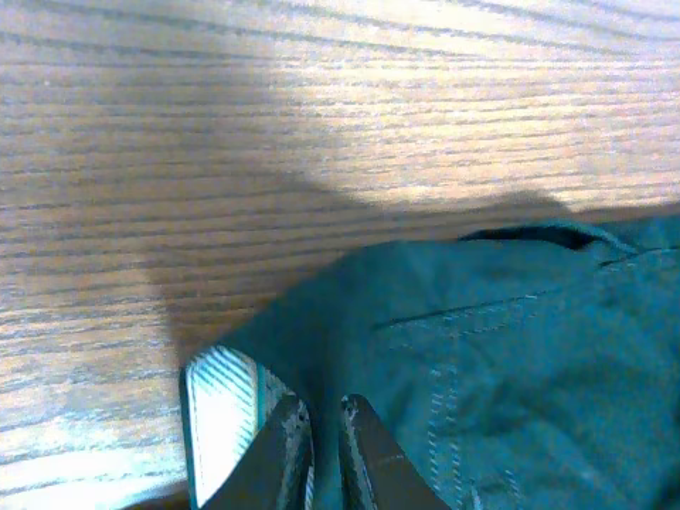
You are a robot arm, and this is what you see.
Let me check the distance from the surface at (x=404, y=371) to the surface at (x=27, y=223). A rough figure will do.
Around 13 centimetres.
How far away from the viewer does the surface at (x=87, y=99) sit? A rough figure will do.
Maybe 16 centimetres.
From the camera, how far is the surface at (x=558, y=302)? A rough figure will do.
The depth is 17 centimetres.
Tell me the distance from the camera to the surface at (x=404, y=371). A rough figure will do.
It's roughly 15 centimetres from the lens.
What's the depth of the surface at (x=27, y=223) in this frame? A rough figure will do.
15 centimetres or so.
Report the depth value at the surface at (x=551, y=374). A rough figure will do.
17 centimetres from the camera.
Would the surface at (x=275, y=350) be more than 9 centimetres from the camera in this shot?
Yes.
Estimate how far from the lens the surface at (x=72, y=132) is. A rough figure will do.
Roughly 16 centimetres from the viewpoint.
